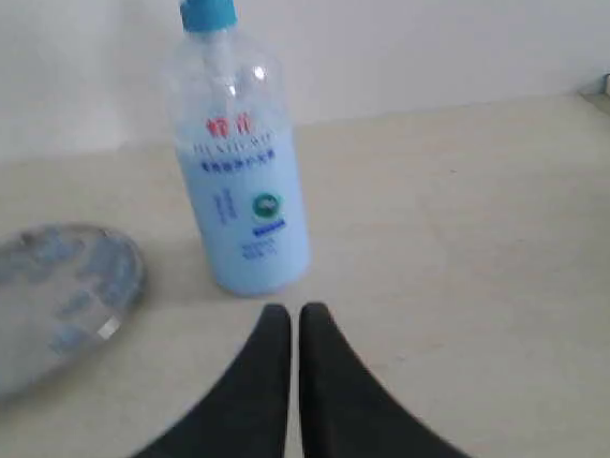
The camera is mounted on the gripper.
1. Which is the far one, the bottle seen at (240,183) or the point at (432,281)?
The point at (432,281).
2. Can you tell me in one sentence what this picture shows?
A blurry view over a pale tabletop shows a light blue bottle with a blue cap, a greyish plate with blue markings at the left, and dark gripper fingers in the foreground.
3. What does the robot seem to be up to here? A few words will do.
Possibly reaching for tabletop items
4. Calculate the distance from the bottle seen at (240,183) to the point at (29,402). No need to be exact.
About 8 in.
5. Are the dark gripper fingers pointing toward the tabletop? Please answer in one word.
Yes
